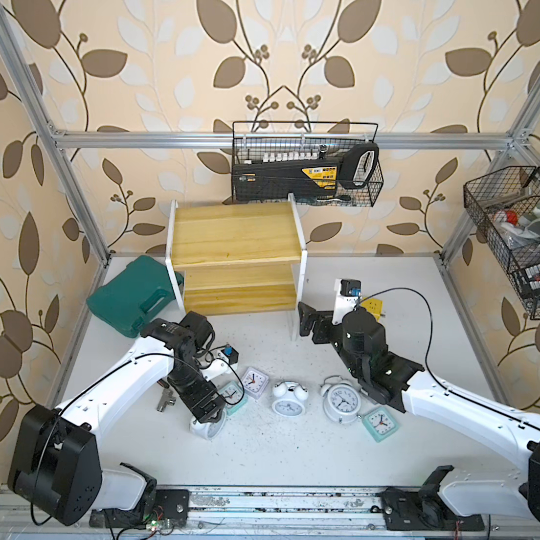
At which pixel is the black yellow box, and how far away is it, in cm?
(269, 179), 84.6 cm
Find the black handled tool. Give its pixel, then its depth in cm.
(352, 156), 85.2 cm
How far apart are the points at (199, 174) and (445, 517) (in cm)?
97.1
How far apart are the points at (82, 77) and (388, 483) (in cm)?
115.3
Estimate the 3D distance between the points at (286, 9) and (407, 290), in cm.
62.0
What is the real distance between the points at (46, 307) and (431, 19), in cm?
112.5
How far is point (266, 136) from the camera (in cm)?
91.9
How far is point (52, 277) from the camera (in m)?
0.982
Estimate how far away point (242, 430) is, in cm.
86.2
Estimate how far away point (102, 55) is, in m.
0.805
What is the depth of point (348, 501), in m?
0.767
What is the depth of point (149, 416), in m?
0.880
